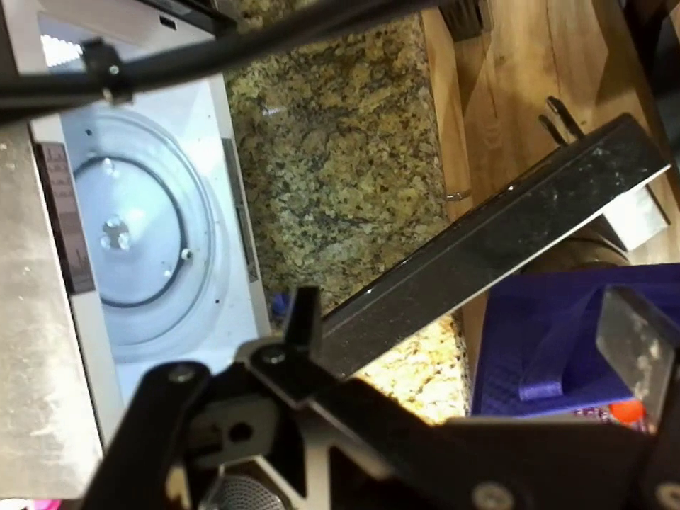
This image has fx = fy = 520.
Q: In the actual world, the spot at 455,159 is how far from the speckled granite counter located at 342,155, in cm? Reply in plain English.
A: The estimated distance from the speckled granite counter located at 342,155 to the spot at 455,159 is 48.6 cm.
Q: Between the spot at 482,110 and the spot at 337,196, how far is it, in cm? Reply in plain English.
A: The actual distance between the spot at 337,196 and the spot at 482,110 is close to 88.7 cm.
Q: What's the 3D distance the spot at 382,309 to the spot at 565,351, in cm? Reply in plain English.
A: Going straight from the spot at 382,309 to the spot at 565,351 covers 24.2 cm.
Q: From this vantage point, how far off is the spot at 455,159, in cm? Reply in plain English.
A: The camera is separated from the spot at 455,159 by 100.3 cm.
